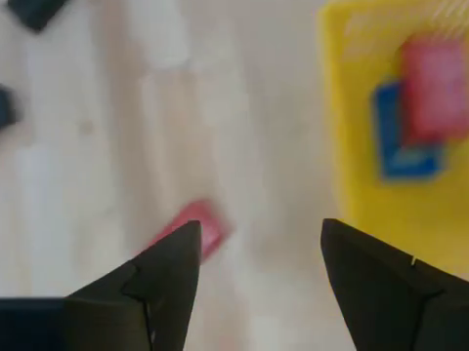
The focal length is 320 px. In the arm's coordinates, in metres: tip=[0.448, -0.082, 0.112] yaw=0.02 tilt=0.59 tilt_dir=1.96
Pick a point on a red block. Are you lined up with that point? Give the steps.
Red block: pixel (437, 96)
Going straight down, the gripper lands at: (291, 237)
Gap right in the picture ≈ 0.089 m
Gap up in the picture ≈ 0.077 m
Picture right, in the arm's axes = (cos(yaw), sin(yaw)) = (cos(0.02), sin(0.02)) = (1.000, 0.020)
Picture up, in the arm's axes = (-sin(yaw), cos(yaw)) = (-0.020, 1.000)
Move = gap right × picture right + gap up × picture up = 0.089 × (1.000, 0.020) + 0.077 × (-0.020, 1.000) = (0.087, 0.079) m
New position = tip + move = (0.448, -0.082) + (0.087, 0.079) = (0.535, -0.003) m
Length of the move = √(0.087² + 0.079²) = 0.118 m
Lined up (within 0.02 m)? 0.118 ≥ 0.02, so no
